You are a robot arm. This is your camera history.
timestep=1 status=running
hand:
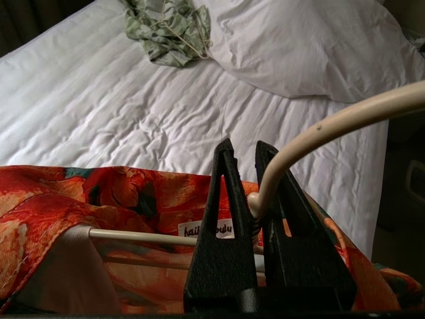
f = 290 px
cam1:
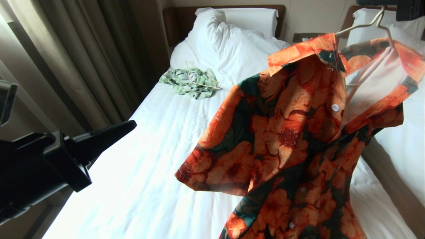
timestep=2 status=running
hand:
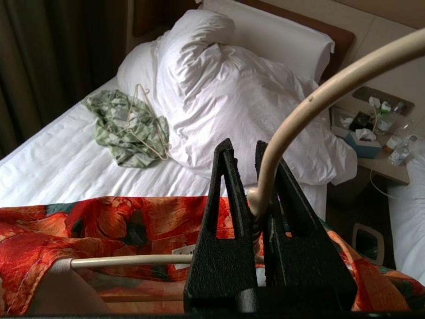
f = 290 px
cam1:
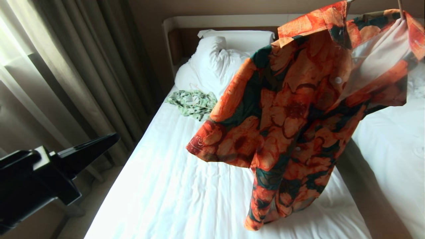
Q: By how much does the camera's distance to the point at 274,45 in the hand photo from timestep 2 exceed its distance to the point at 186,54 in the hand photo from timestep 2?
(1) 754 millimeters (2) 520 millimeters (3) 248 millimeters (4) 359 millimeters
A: (4) 359 millimeters
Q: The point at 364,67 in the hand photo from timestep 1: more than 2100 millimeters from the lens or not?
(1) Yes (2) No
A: (2) No
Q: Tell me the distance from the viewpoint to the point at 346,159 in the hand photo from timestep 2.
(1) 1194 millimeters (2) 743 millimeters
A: (1) 1194 millimeters
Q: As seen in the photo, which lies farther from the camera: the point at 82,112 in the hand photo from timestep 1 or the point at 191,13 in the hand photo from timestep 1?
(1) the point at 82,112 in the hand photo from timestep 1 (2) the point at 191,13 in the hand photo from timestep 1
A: (2) the point at 191,13 in the hand photo from timestep 1
